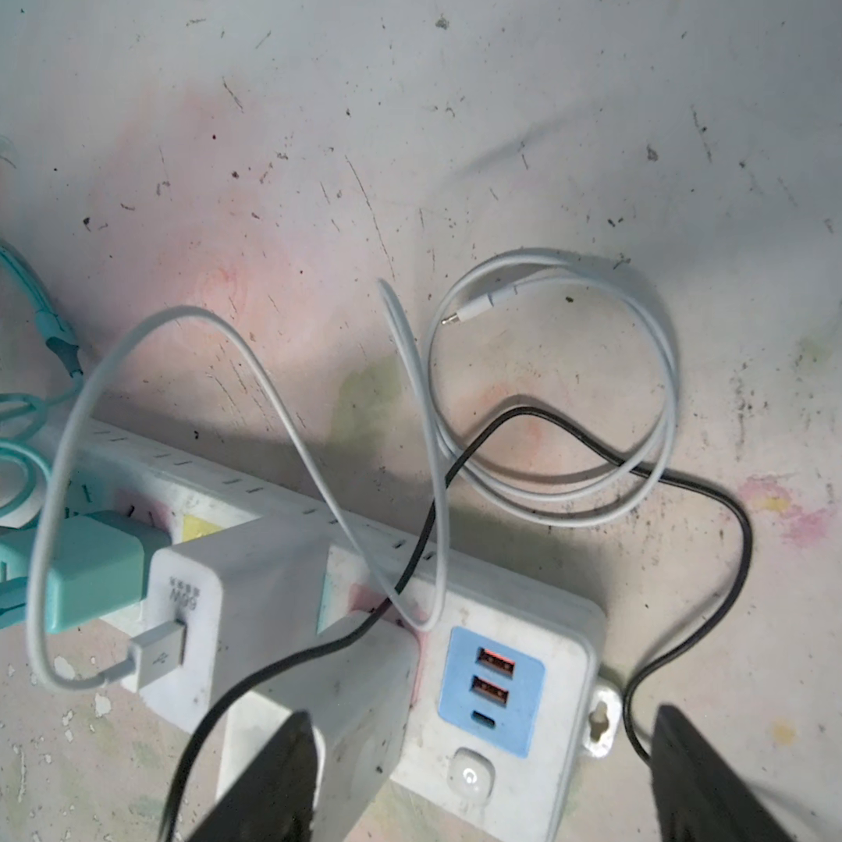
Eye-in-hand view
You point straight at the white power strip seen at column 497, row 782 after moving 0.8cm right and 8.6cm down.
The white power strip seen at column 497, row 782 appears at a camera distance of 17.3cm.
